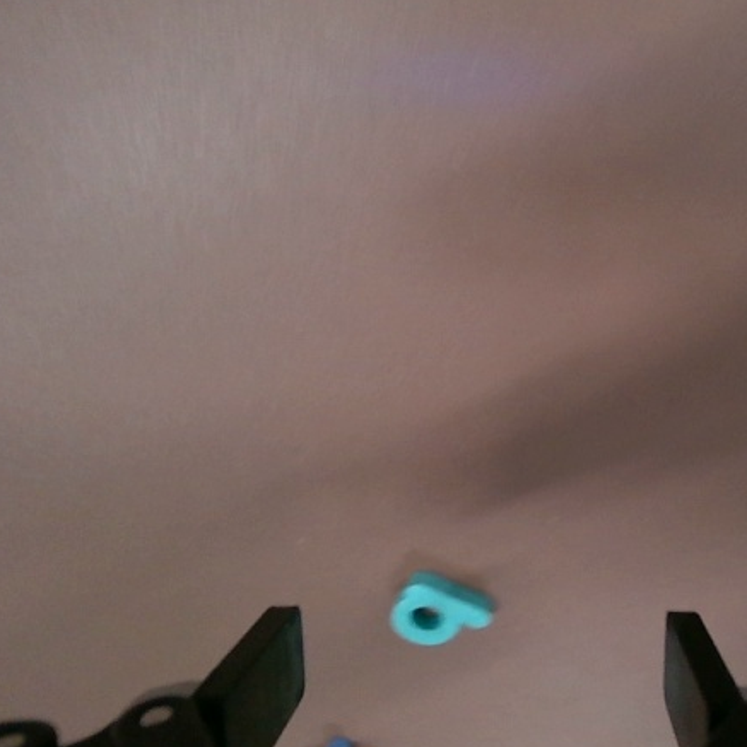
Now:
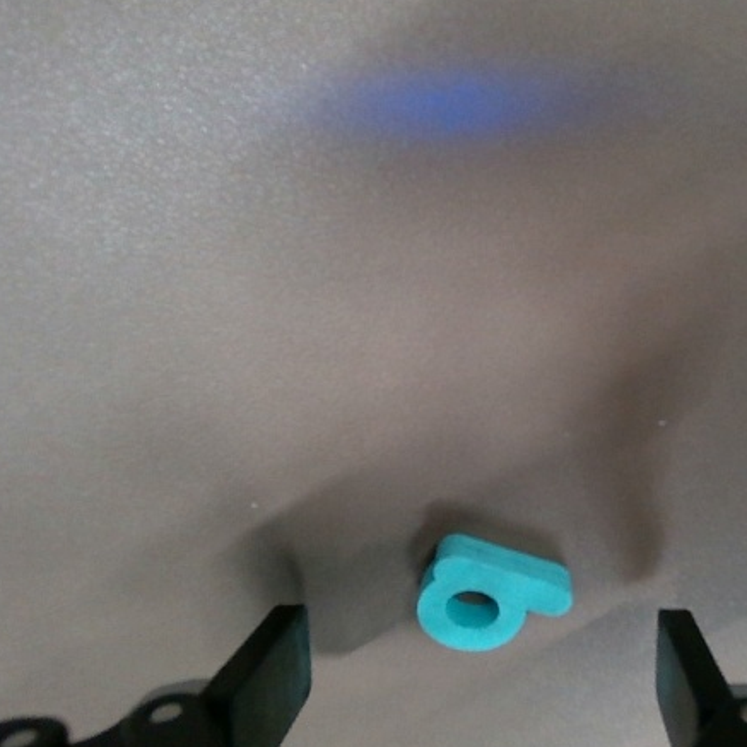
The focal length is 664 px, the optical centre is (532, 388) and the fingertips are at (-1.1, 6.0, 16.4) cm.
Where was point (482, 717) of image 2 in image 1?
[425, 688]
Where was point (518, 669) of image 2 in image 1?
[452, 658]
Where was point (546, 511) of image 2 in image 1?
[480, 563]
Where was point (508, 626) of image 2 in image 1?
[448, 631]
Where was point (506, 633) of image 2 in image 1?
[447, 635]
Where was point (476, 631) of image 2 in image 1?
[427, 632]
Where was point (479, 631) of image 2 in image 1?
[429, 632]
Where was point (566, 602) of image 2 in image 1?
[487, 619]
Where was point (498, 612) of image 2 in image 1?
[443, 622]
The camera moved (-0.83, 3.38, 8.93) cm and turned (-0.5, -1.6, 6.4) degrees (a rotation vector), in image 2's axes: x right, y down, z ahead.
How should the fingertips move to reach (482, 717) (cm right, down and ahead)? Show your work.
In image 1: (425, 688)
Lens distortion: small
With the camera's turn undone = (425, 688) rotated by (0.5, 1.6, -6.4) degrees = (478, 689)
Shift in y = 689 − 717 = -28 px
Pixels from centre = 689 − 388 = 301 px
Depth = (focal length × move down − pixels from centre × move ahead) ÷ shift = (664 × 3.38 − 301 × 8.93) ÷ (-28) = (2244.32 − 2687.93) ÷ (-28) = -443.61 ÷ (-28) = 15.8 cm
Right of the camera = (x − centre x) × depth ÷ focal length = (482 − 532) × 15.8 ÷ 664 = -1.2 cm
Down from the camera = (y − centre y) × depth ÷ focal length = (717 − 388) × 15.8 ÷ 664 = 7.8 cm
Offset = (right, down, depth) − fingertips = (-1.2, 7.8, 15.8) − (-1.1, 6.0, 16.4) = (-0.1, 1.8, -0.6) cm
Would closing now pinch that exact spot? no
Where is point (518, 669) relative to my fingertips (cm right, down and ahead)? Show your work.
In image 1: (452, 658)
Lens distortion: small
With the camera's turn undone = (452, 658) rotated by (0.5, 1.6, -6.4) degrees = (501, 657)
Shift in x = 501 − 518 = -17 px
Pixels from centre = 501 − 532 = -31 px
Depth = (focal length × move right − pixels from centre × move ahead) ÷ shift = (664 × (-0.83) − (-31) × 8.93) ÷ (-17) = (-551.12 − (-276.83)) ÷ (-17) = -274.29 ÷ (-17) = 16.1 cm
Right of the camera = (x − centre x) × depth ÷ focal length = (518 − 532) × 16.1 ÷ 664 = -0.3 cm
Down from the camera = (y − centre y) × depth ÷ focal length = (669 − 388) × 16.1 ÷ 664 = 6.8 cm
Offset = (right, down, depth) − fingertips = (-0.3, 6.8, 16.1) − (-1.1, 6.0, 16.4) = (0.8, 0.8, -0.3) cm
Would closing now pinch that exact spot? yes
